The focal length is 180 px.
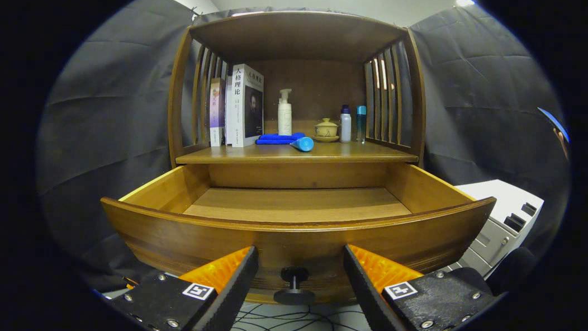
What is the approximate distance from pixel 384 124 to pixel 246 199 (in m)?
0.459

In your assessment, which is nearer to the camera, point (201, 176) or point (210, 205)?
point (210, 205)

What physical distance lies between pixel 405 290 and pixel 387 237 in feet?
0.276

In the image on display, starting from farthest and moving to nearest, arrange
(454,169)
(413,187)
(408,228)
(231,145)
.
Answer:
1. (454,169)
2. (231,145)
3. (413,187)
4. (408,228)

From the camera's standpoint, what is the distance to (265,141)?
1.715 feet

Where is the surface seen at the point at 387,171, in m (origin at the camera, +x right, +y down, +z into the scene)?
(0.242, 0.018, 0.433)

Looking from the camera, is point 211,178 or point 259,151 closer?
point 259,151

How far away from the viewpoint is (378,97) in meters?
0.520

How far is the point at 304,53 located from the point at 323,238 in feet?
2.119

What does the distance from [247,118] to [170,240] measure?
41.8 centimetres

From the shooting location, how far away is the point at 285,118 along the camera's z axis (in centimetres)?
54.9

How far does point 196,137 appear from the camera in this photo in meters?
0.433

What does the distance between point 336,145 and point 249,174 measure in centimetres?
24.7

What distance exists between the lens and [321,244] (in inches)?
5.40

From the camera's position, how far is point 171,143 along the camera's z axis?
33.0 cm

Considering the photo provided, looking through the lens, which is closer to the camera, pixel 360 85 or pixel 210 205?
pixel 210 205

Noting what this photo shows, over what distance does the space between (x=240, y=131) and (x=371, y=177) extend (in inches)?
14.61

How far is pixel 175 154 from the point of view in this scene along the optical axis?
0.340 meters

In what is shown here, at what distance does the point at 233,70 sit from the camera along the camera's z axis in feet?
1.377

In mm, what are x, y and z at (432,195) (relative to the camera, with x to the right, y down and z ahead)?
(240, 57, 246)

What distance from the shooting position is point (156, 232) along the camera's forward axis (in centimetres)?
14.3

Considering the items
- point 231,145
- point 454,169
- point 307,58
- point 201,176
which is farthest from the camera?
point 454,169

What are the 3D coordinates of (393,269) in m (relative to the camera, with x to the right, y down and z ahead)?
(0.064, 0.077, 0.088)
